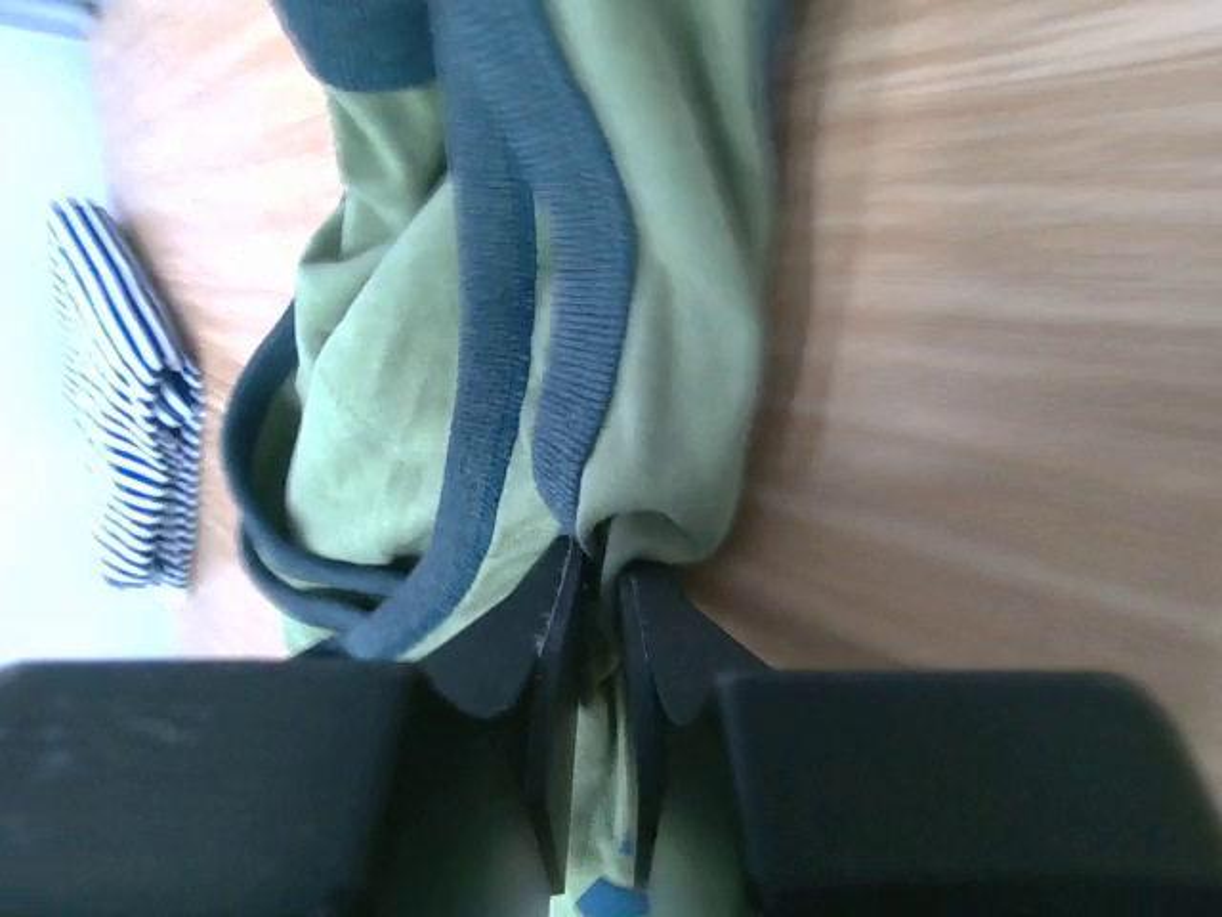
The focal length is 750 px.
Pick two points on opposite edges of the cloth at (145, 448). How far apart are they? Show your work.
Actual size ~ 23.5 cm
Endpoints: (98, 207), (173, 585)
Apparent size = sqrt((173 - 98)**2 + (585 - 207)**2) = 385 px
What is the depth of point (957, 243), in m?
0.093
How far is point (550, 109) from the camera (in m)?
0.118
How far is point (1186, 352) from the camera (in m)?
0.078
